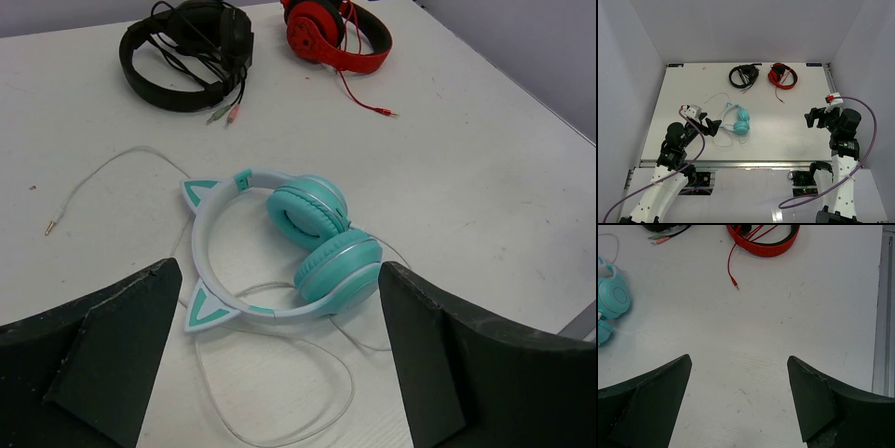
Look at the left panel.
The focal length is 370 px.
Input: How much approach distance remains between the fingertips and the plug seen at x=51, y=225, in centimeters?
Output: 15.4 cm
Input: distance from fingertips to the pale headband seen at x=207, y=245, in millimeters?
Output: 246 mm
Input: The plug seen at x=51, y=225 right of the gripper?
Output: nope
